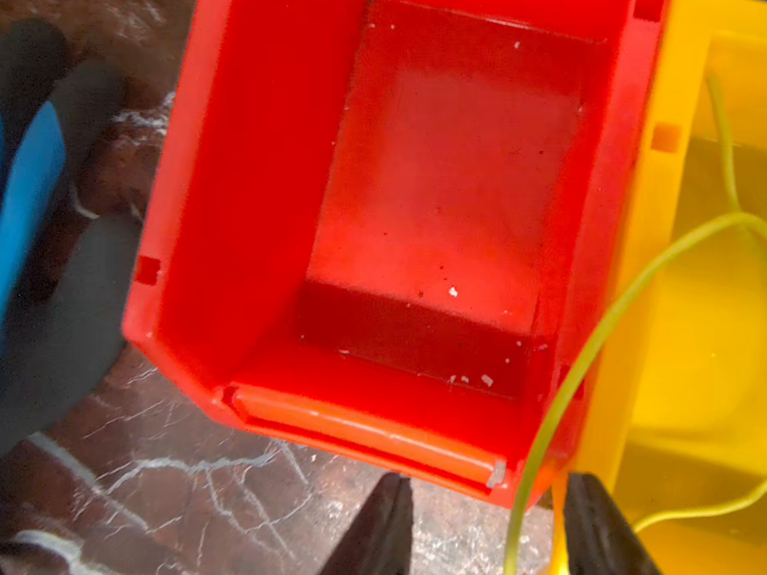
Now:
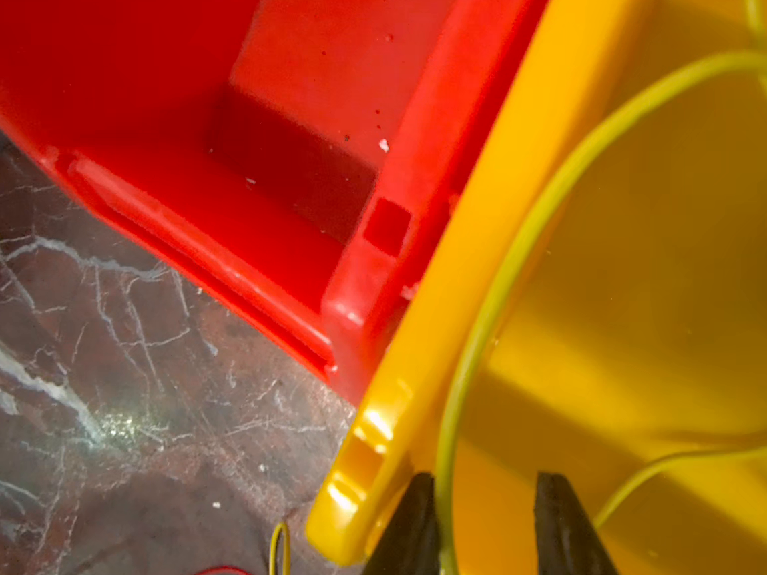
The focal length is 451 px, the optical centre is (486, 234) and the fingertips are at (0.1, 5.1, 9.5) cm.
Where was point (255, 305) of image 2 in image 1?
[409, 457]
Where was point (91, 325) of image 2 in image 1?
[211, 524]
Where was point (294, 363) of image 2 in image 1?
[419, 491]
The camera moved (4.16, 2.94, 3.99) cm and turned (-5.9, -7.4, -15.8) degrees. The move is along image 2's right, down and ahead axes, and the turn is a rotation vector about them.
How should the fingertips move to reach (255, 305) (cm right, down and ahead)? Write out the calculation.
Match in image 1: (409, 457)
Lens distortion: small
Corrected for the turn = (409, 457) rotated by (5.9, 7.4, 15.8) degrees = (421, 379)
Parallax in x = 421 - 255 = 166 px
Pixels from centre = 421 - 486 = -65 px
Depth = (focal length × move right - pixels from centre × move ahead) / parallax = (451 × 4.16 - (-65) × 3.99) / 166 = (1876.16 - (-259.35)) / 166 = 2135.51 / 166 = 12.9 cm
Right of the camera = (x - centre x) × depth / focal length = (255 - 486) × 12.9 / 451 = -6.6 cm
Down from the camera = (y - centre y) × depth / focal length = (305 - 234) × 12.9 / 451 = 2.0 cm
From the fingertips = (right, down, depth) - fingertips = (-6.6, 2.0, 12.9) - (0.1, 5.1, 9.5) = (-6.7, -3.1, 3.4) cm
Between the fingers? no
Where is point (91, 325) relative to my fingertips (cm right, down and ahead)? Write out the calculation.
Match in image 1: (211, 524)
Lens distortion: small
Corrected for the turn = (211, 524) rotated by (5.9, 7.4, 15.8) degrees = (243, 378)
Parallax in x = 243 - 91 = 152 px
Pixels from centre = 243 - 486 = -243 px
Depth = (focal length × move right - pixels from centre × move ahead) / parallax = (451 × 4.16 - (-243) × 3.99) / 152 = (1876.16 - (-969.57)) / 152 = 2845.73 / 152 = 18.7 cm
Right of the camera ≈ -16.4 cm
Down from the camera ≈ 3.6 cm
From the fingertips = (right, down, depth) - fingertips = (-16.4, 3.6, 18.7) - (0.1, 5.1, 9.5) = (-16.5, -1.5, 9.2) cm
Between the fingers? no
